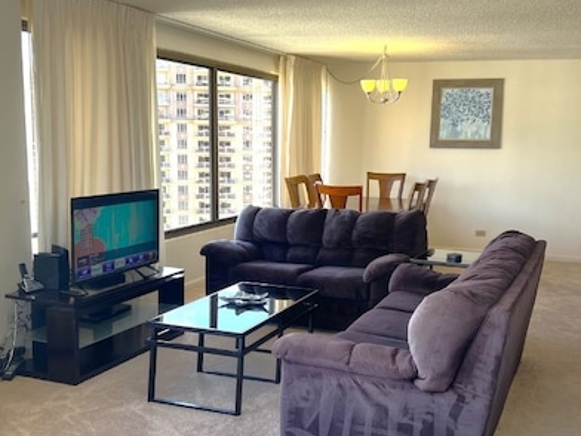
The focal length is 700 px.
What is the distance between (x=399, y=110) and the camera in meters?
8.90

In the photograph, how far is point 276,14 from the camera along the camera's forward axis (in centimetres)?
529

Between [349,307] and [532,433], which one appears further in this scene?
[349,307]

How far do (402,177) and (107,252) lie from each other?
15.3 ft

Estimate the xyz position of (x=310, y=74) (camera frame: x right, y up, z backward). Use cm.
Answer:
(23, 167, -831)

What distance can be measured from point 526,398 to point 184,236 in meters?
3.43

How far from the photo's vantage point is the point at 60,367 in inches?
155

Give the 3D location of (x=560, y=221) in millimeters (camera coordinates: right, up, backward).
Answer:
(3172, -46, -8262)

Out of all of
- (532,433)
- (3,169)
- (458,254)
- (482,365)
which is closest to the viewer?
(482,365)

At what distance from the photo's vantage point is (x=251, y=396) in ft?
12.4

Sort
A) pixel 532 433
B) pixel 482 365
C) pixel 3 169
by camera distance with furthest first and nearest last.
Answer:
pixel 3 169
pixel 532 433
pixel 482 365

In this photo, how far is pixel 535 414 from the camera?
11.8 ft

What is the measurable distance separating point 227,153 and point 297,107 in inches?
51.1

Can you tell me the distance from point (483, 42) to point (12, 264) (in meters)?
4.65

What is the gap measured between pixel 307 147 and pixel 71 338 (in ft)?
16.0

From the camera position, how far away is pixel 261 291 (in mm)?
4416

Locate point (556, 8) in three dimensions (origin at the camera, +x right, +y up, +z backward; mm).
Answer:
(1836, 1445, -4915)

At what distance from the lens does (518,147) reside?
838 cm

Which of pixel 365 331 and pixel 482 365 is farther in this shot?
pixel 365 331

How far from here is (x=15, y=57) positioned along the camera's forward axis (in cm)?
430

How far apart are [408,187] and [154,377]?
581 centimetres

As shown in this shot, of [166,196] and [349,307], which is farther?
[166,196]

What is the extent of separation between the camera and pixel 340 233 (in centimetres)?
554
